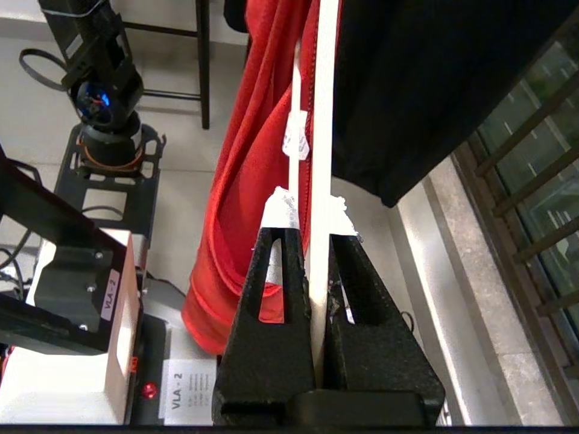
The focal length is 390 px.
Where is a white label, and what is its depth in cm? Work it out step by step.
Pixel: (109, 300)
Edge pixels: (105, 319), (116, 270)
Span in pixels = √((116 − 105)² + (319 − 270)²) = 50 px
Physical span ≈ 4.0 cm
Depth = focal length × physical span ÷ span in pixels = 390 × 4.0 ÷ 50 = 31.2 cm
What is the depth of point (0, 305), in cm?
22.1
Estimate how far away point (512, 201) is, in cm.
93.0
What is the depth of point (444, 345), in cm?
104.8
